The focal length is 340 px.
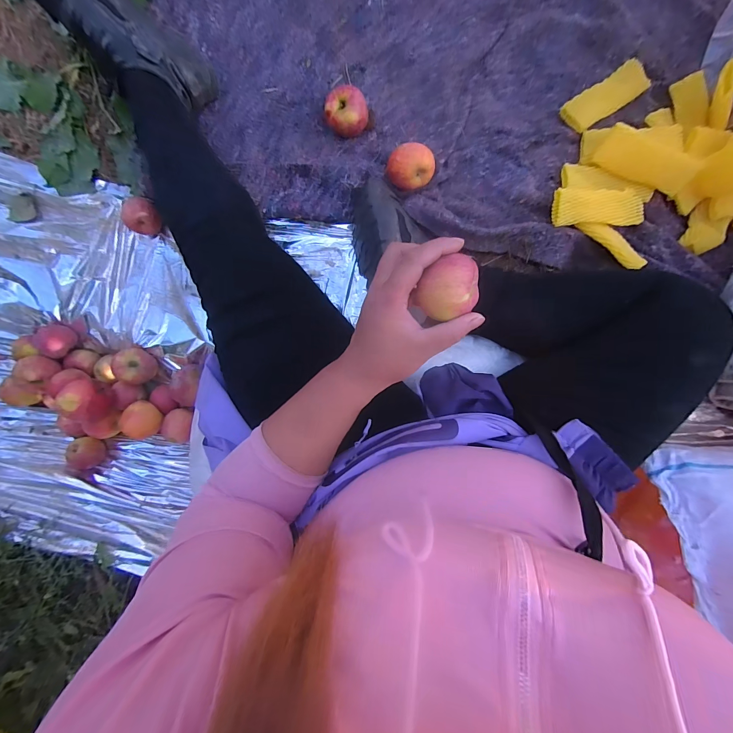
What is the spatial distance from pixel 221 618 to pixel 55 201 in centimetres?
87.4

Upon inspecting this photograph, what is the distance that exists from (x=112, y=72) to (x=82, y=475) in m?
0.76

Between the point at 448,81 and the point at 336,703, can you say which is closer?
the point at 336,703

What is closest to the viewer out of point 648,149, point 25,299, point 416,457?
point 416,457

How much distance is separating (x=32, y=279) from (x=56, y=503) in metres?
0.48

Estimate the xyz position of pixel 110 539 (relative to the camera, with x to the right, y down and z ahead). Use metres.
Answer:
(-0.475, 0.321, 0.621)

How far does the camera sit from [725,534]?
1.504ft

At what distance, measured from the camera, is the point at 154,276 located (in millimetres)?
697

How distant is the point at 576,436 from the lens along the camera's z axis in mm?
396

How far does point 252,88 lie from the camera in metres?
0.66

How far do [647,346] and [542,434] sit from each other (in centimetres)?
21.6

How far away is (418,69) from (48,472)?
109.5 cm

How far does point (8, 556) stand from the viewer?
610 millimetres

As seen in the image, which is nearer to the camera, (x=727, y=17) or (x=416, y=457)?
(x=416, y=457)

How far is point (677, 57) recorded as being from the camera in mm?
613

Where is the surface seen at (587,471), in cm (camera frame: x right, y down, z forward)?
(25.3, 12.0, 38.4)

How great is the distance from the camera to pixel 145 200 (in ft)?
2.11

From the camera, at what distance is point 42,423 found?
779mm

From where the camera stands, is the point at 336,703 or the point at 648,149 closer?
the point at 336,703

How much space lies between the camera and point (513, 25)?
0.62 metres

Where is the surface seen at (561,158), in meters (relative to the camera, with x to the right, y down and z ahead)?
(0.365, -0.390, 0.628)

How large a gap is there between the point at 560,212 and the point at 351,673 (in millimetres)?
671

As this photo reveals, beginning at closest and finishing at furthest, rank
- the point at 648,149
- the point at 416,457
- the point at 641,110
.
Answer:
the point at 416,457
the point at 648,149
the point at 641,110
